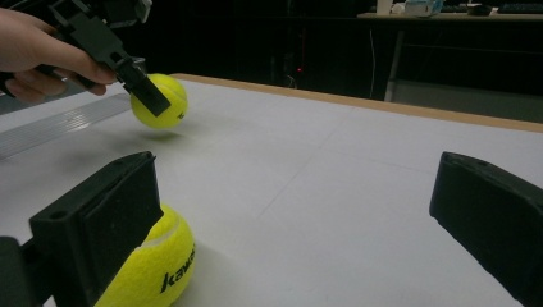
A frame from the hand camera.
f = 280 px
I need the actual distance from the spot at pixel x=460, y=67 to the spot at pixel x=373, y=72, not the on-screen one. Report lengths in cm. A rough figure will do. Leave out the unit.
42

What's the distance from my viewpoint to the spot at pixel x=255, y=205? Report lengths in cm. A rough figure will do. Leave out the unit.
25

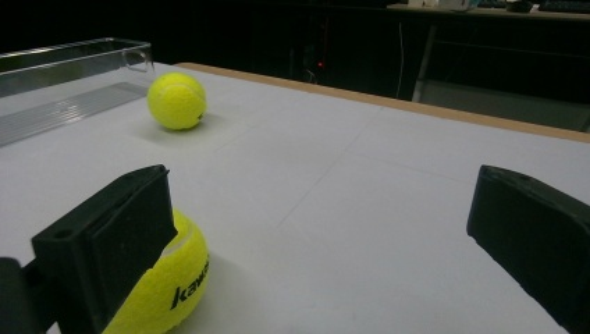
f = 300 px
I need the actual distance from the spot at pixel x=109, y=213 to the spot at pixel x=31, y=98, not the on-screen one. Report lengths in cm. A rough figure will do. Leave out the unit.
37

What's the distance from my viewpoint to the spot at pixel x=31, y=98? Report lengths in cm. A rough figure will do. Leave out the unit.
33

